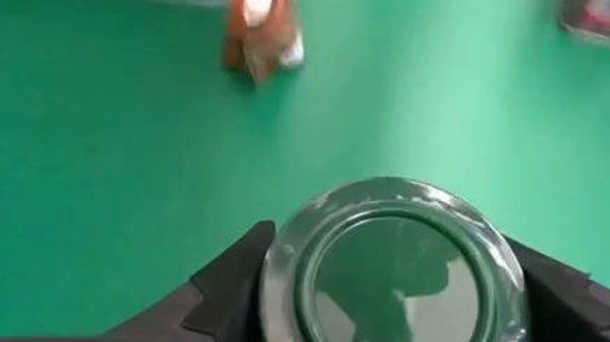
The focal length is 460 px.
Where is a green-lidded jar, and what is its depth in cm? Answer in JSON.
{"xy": [396, 311], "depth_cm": 7.6}
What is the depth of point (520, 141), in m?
0.227
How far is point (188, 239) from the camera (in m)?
0.198
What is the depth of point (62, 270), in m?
0.190
